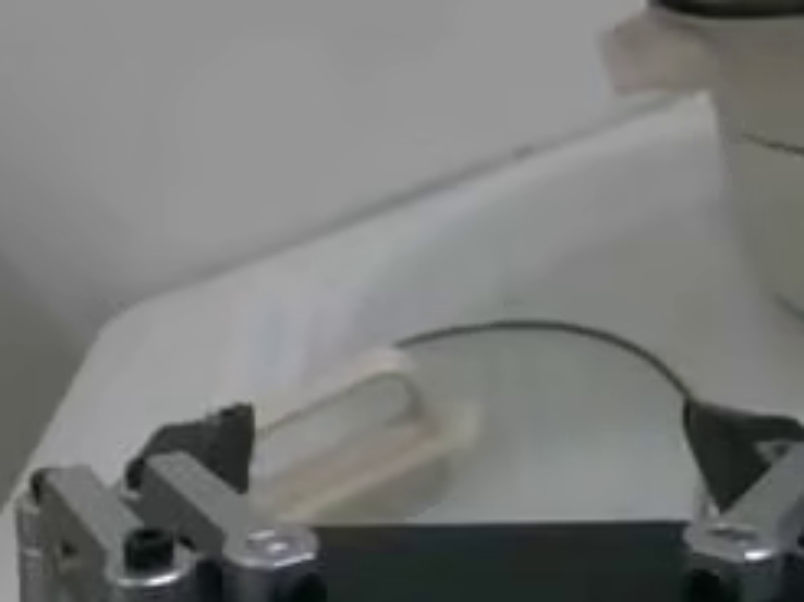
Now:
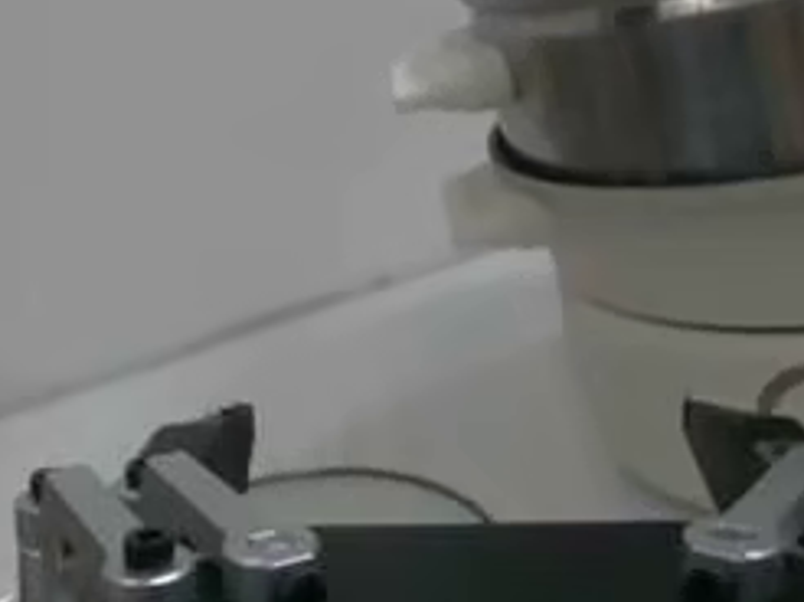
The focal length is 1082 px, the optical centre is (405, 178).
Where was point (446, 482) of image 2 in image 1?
[608, 331]
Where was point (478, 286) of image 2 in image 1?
[624, 150]
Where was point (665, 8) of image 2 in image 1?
out of view
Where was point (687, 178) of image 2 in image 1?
out of view
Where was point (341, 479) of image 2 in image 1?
[503, 332]
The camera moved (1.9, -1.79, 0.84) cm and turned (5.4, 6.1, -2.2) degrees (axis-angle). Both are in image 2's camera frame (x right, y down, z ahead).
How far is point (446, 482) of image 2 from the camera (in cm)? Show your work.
Same point in image 1: (608, 331)
Lens distortion: small
Corrected for the turn = (608, 331) rotated by (-5.4, -6.1, 2.2) degrees = (485, 439)
Disparity in y = 439 - 482 = -43 px
Pixels from centre = 439 - 178 = 261 px
Depth = (focal length * move down - pixels from centre * move ahead) / disparity = (1082 * (-1.79) - 261 * 0.84) / (-43) = (-1936.78 - 219.24) / (-43) = -2156.02 / (-43) = 50.1 cm
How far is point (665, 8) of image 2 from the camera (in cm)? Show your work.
Same point in image 1: out of view, so can't triangulate
Estimated depth ≈ 33.3 cm
